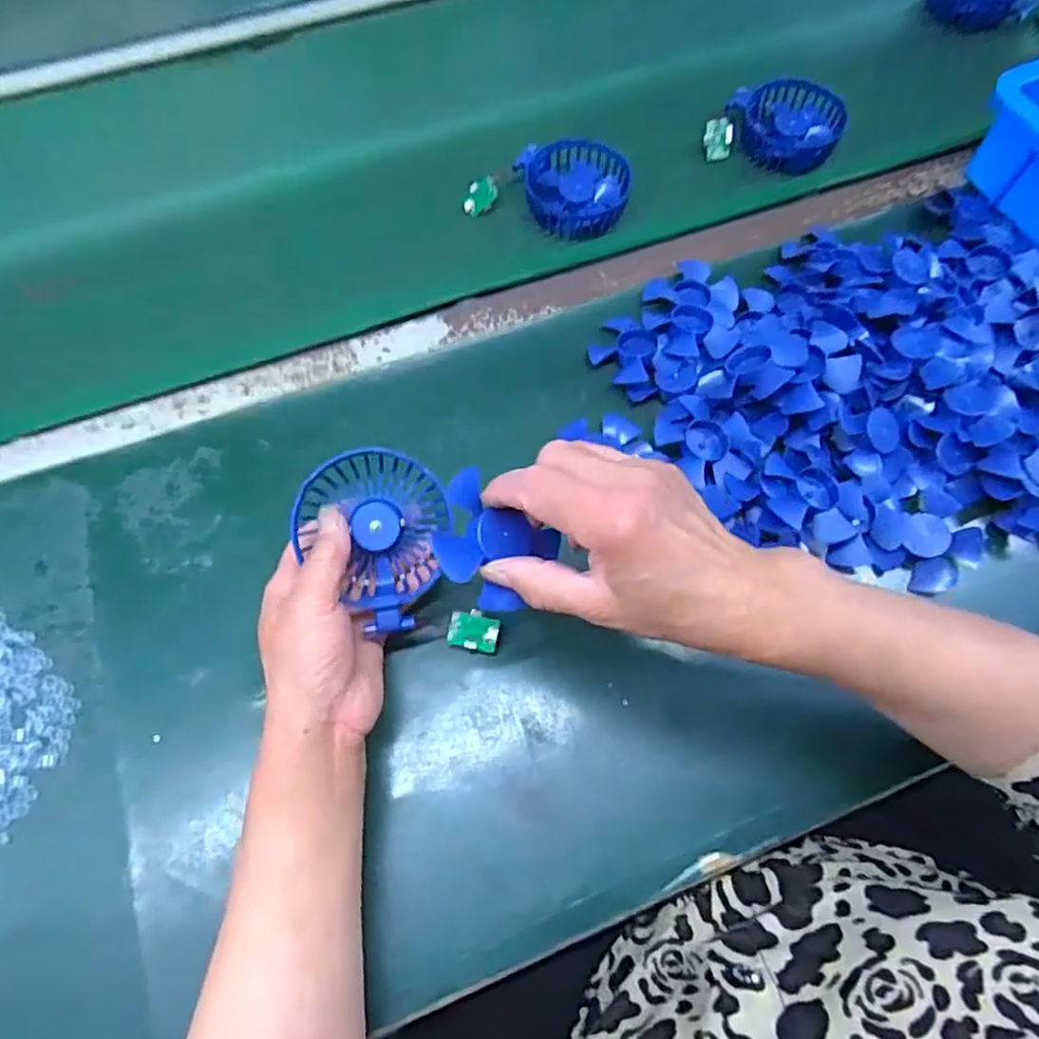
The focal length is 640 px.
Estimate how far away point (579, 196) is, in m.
0.547
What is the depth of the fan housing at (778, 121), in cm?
59.1
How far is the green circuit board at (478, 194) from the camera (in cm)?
56.4
